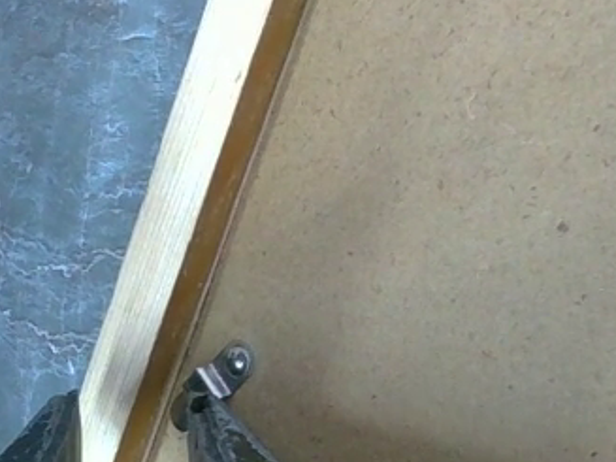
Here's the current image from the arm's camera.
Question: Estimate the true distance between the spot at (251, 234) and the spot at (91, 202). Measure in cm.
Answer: Straight line: 6.1 cm.

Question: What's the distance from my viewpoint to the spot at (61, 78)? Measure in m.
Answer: Estimated at 0.204 m.

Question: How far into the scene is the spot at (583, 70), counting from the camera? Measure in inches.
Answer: I'd say 4.7 in.

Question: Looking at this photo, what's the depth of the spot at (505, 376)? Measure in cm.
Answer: 11.9 cm.

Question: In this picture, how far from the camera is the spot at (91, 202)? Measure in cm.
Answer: Roughly 19.2 cm.

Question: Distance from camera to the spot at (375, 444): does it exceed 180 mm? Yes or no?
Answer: no

